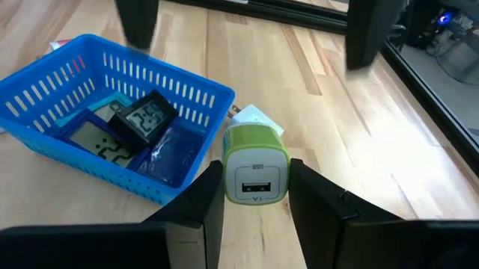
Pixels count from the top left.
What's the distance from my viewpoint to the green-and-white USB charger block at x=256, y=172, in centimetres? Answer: 10.2 centimetres
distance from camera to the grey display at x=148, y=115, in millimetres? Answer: 216 millimetres
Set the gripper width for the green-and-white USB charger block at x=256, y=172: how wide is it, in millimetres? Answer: 27 millimetres
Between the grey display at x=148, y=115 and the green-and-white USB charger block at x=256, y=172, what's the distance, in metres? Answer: 0.147 metres
